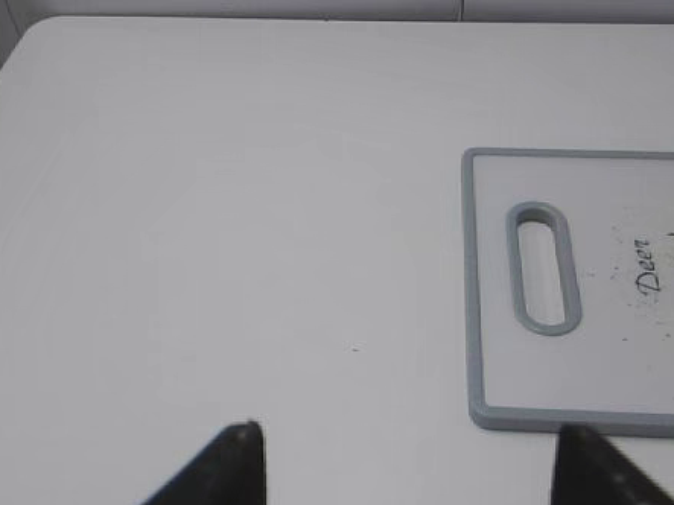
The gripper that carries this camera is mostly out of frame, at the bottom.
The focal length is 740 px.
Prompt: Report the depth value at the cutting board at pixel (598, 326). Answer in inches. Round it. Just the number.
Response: 17

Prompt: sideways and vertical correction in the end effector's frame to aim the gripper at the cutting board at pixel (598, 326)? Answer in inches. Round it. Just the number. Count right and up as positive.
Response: 5, -4

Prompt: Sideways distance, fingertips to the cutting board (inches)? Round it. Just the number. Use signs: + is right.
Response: 5

